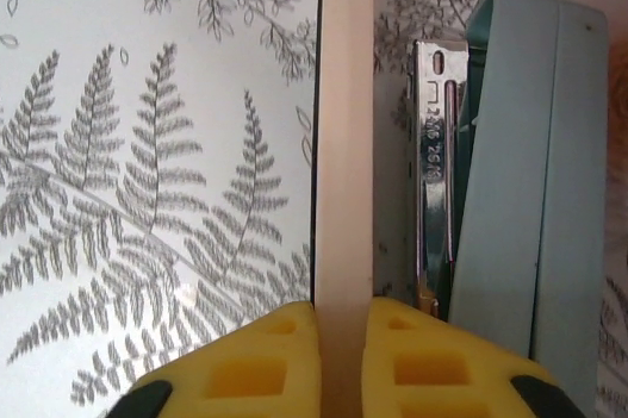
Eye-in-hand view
fingertips → the stapler at (x=344, y=362): 1.1cm
